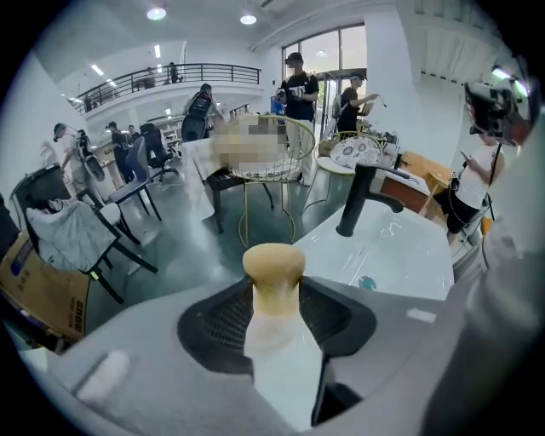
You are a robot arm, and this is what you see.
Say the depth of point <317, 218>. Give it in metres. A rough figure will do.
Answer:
1.14 m
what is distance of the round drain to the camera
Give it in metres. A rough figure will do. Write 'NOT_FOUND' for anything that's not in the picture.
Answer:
0.31 m
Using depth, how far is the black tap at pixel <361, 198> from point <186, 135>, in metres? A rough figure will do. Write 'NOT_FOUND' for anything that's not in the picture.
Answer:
2.03 m
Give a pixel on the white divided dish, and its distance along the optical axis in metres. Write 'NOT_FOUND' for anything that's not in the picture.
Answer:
NOT_FOUND
